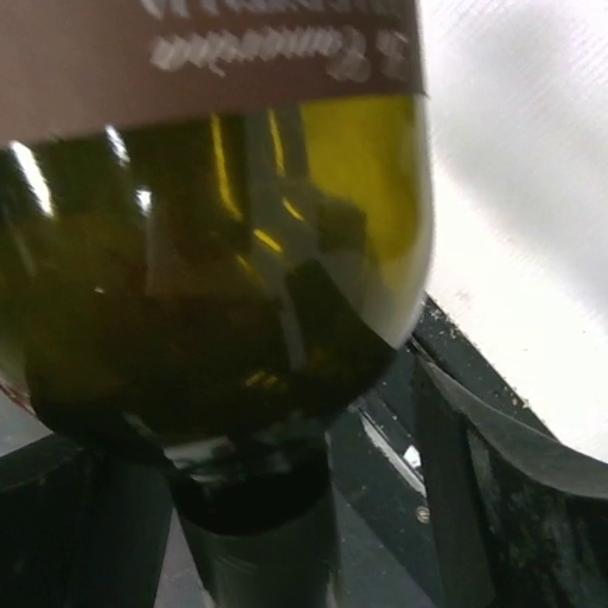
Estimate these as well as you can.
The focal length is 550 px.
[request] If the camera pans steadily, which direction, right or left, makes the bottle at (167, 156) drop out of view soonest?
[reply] Right.
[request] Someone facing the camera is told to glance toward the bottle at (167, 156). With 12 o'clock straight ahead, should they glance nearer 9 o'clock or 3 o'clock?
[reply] 3 o'clock.
